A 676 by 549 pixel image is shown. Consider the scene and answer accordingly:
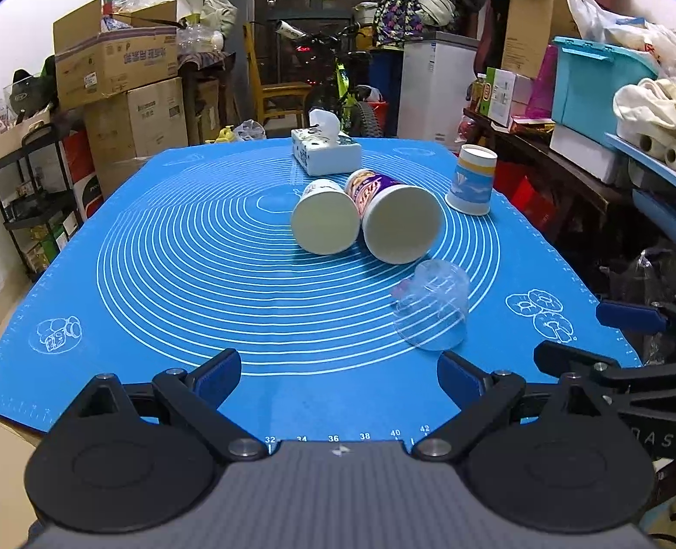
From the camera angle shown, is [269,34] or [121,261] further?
[269,34]

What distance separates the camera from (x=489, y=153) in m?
0.390

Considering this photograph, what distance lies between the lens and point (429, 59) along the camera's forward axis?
1312 millimetres

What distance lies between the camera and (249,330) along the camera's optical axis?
9.77 inches

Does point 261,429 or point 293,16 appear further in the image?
point 293,16

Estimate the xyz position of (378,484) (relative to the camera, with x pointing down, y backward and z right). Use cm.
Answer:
(3.8, -4.9, 0.7)

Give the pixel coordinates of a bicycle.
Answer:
(341, 93)

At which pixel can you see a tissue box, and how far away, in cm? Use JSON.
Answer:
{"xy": [326, 152], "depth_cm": 47.8}

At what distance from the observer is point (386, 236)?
0.299m

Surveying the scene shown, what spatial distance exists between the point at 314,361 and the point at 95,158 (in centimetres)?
123.5

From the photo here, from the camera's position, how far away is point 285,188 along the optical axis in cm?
46.2

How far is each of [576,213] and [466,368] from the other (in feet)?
2.701

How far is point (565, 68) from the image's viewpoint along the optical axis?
58.5 centimetres

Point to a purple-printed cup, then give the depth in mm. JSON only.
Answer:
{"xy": [395, 221], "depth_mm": 293}

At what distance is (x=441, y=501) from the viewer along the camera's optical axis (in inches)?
1.68

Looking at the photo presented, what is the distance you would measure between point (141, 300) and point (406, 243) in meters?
0.263

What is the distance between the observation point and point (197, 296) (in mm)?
276

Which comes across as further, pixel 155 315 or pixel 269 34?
pixel 269 34

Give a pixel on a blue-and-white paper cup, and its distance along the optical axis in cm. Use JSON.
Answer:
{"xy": [473, 180], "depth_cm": 39.0}

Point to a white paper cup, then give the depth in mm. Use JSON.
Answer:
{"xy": [326, 217], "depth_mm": 308}

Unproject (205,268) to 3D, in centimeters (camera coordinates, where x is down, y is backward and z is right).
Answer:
(-0.6, -30.9, -13.4)

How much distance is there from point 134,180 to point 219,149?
0.201 m
